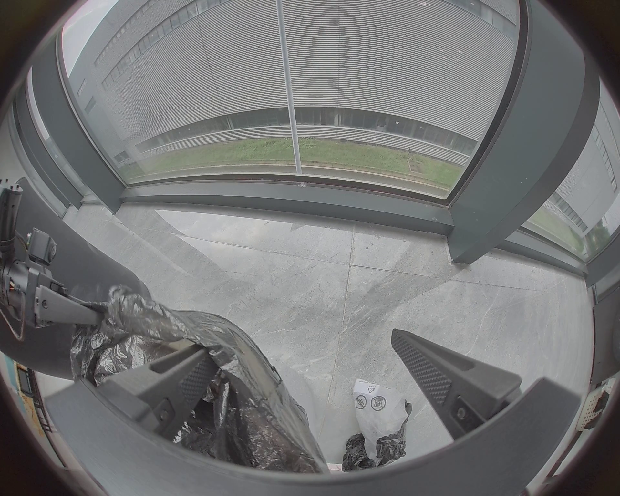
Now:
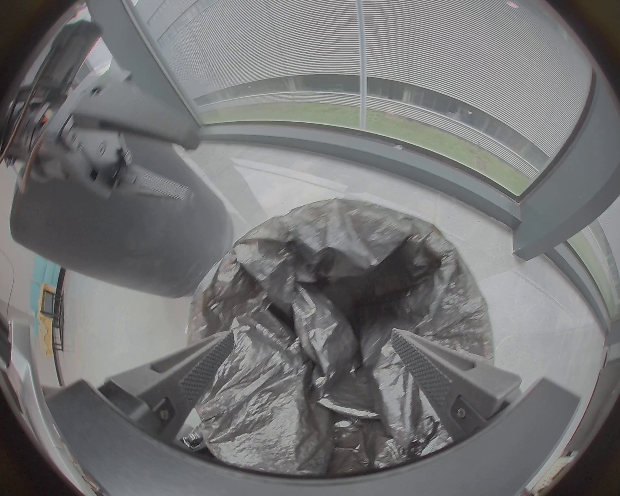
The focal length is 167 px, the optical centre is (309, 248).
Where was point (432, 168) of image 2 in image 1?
[339, 198]
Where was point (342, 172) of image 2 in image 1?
[249, 224]
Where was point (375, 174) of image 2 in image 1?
[282, 218]
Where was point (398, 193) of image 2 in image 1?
[308, 235]
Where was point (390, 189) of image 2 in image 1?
[298, 232]
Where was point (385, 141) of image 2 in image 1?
[289, 180]
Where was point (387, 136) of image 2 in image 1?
[291, 174]
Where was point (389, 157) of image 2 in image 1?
[292, 198]
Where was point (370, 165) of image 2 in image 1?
[277, 210]
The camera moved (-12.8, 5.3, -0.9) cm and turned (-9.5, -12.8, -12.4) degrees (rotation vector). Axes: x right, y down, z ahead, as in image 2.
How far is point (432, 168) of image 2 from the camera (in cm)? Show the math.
Match in image 1: (339, 198)
Lens distortion: too large to triangulate
Depth ≈ 33.3 cm
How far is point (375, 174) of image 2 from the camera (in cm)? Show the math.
Match in image 1: (282, 218)
Lens distortion: too large to triangulate
Depth ≈ 40.6 cm
